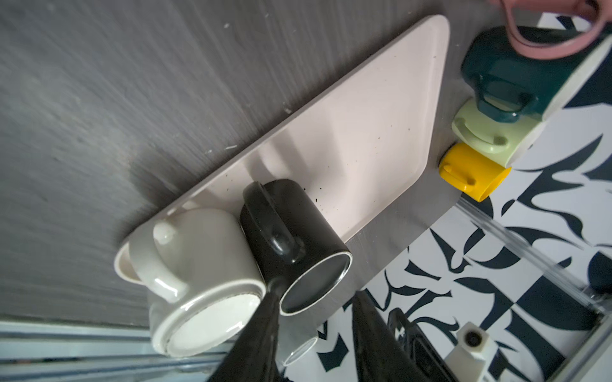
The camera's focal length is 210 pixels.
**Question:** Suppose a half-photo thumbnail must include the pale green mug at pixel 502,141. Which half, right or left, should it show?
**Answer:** right

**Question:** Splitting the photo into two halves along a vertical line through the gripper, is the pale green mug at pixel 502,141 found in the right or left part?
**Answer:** right

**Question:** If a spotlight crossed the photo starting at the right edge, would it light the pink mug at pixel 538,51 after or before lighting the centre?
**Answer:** before

